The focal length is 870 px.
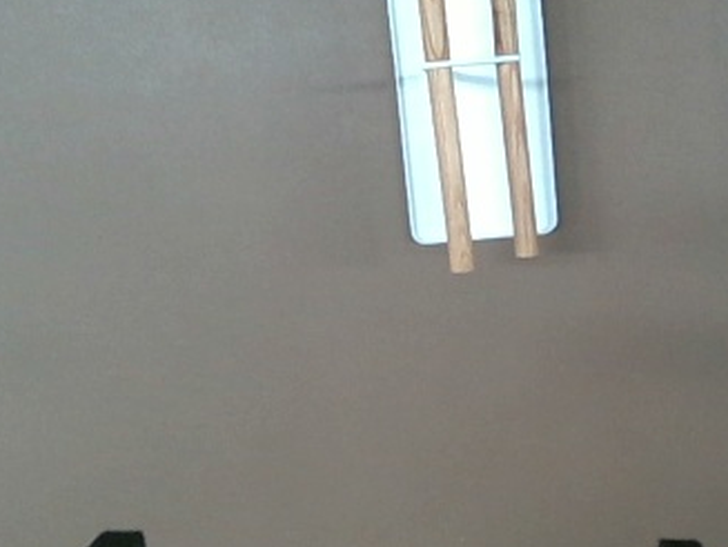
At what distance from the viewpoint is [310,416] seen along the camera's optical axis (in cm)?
67.2

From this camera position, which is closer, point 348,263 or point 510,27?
point 510,27

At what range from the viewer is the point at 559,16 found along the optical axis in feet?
1.941

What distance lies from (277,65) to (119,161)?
0.452 ft

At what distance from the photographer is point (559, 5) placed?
590 mm

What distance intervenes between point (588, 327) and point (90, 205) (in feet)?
1.252

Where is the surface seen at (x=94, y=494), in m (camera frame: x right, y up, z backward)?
(-0.211, -0.175, -0.709)

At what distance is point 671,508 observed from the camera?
64.5cm

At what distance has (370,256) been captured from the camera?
64.2 centimetres

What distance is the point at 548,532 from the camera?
2.175 ft

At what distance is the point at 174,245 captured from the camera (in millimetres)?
661

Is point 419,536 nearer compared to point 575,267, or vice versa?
point 575,267

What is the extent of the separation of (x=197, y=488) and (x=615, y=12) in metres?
0.478

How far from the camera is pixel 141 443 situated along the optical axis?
27.36 inches

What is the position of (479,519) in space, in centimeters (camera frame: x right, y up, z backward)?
(9.1, -19.2, -66.9)

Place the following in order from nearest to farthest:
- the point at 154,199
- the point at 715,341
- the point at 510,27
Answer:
the point at 510,27 < the point at 715,341 < the point at 154,199

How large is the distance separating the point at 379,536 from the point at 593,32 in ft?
1.363
